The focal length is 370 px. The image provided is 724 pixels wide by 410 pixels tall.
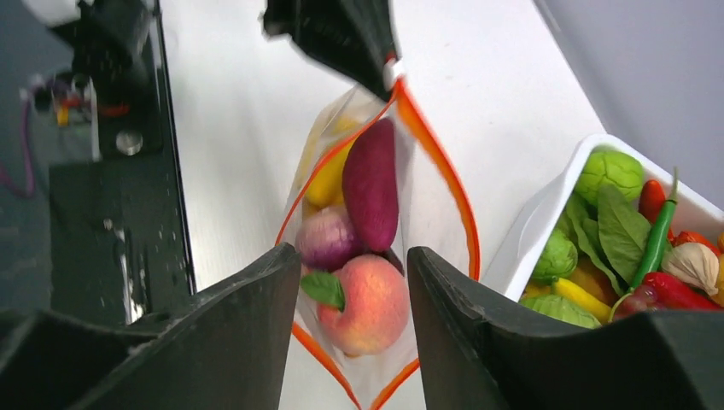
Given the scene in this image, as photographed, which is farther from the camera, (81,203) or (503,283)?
(81,203)

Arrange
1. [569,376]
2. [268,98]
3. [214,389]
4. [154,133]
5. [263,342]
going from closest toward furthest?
[569,376], [214,389], [263,342], [154,133], [268,98]

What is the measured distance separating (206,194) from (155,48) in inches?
9.55

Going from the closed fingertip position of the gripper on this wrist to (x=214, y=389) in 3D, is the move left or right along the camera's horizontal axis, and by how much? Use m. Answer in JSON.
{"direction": "left", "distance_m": 0.023}

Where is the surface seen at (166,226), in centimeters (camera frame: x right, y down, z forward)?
(-22.9, 2.8, 43.4)

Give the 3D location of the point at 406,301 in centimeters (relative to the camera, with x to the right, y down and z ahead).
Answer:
(3.6, 7.3, 27.5)

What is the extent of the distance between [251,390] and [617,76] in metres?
0.81

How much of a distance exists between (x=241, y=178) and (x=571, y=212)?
41.4 cm

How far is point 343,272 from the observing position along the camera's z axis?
275 mm

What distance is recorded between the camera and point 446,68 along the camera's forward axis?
62.4cm

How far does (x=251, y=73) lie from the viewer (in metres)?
0.54

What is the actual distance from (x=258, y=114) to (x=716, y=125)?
2.195 feet

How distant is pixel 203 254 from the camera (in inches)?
17.03

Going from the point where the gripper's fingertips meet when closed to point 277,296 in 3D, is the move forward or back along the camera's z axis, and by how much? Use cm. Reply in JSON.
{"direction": "back", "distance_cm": 4.4}

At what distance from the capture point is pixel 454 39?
656mm

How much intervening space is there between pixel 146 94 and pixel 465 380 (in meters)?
0.53

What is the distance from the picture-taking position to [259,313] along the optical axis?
0.289ft

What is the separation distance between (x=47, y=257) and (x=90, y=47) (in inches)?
8.95

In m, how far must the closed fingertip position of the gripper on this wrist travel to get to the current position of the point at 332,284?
0.12

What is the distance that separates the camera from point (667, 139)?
0.60m

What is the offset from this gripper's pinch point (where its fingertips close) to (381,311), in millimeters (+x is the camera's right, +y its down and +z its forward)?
(18, 58, 112)

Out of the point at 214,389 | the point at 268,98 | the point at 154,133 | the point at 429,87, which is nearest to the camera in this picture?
the point at 214,389

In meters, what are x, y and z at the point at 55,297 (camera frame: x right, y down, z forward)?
(-0.318, 0.099, 0.381)

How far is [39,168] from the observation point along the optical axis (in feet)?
1.40

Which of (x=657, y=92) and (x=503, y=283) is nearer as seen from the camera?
(x=503, y=283)

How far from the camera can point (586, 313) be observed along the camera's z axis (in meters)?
0.35

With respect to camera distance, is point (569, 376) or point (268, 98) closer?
point (569, 376)
